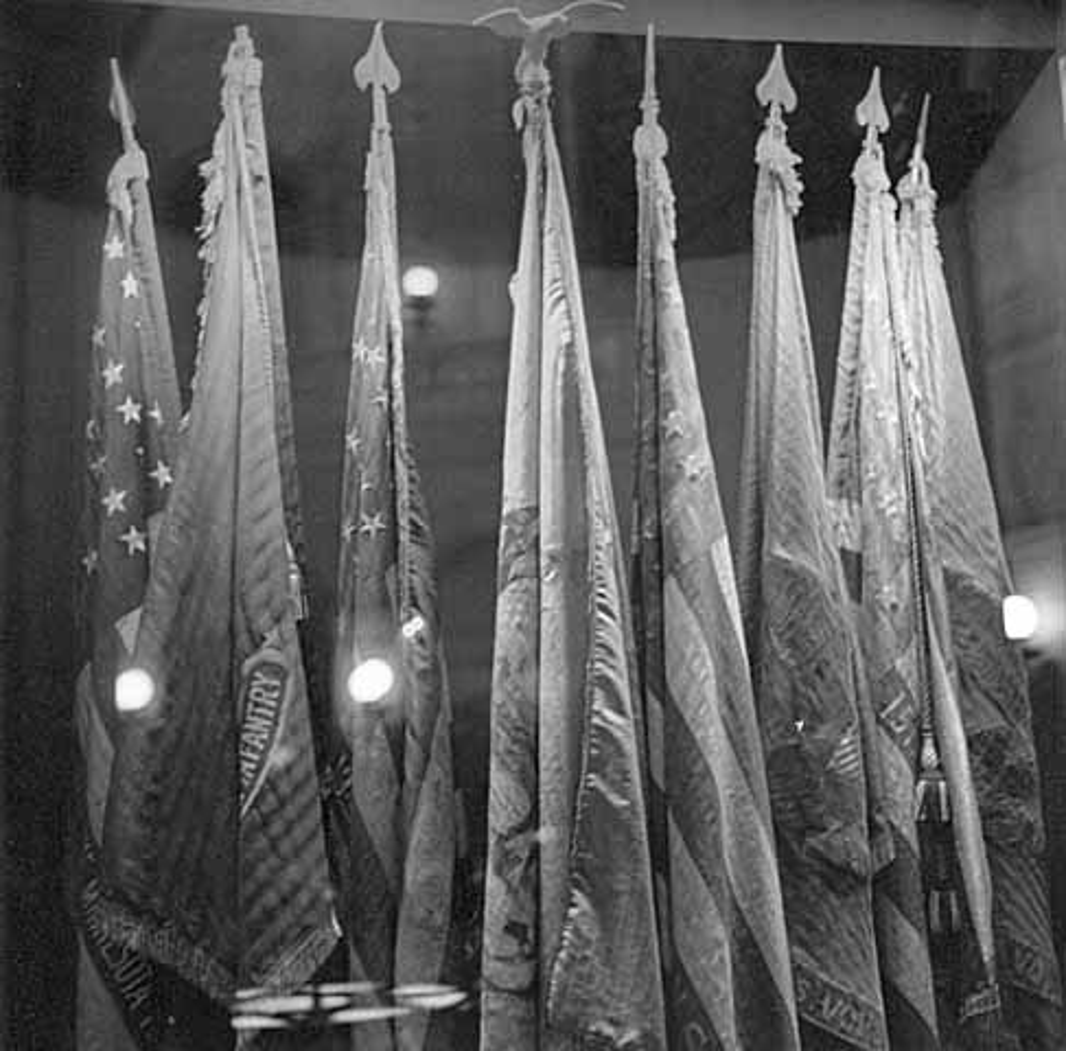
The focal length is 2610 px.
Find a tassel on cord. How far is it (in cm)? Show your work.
Pixel: (931, 784)
Edge pixels: (927, 728), (937, 824)
Apparent size = sqrt((937 - 927)^2 + (824 - 728)^2) = 97 px
Physical size ≈ 18.2 cm
Distance from the camera = focal length * physical size / apparent size = 2610 * 18.2 / 97 = 489.7 cm
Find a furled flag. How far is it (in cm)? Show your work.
Pixel: (222, 657)
Edge pixels: (222, 999), (241, 27)
Apparent size = sqrt((241 - 222)^2 + (999 - 27)^2) = 972 px
Physical size ≈ 172.5 cm
Distance from the camera = focal length * physical size / apparent size = 2610 * 172.5 / 972 = 463.2 cm
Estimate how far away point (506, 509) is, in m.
4.82
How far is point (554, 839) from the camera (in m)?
4.68
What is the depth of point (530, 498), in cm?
481.7
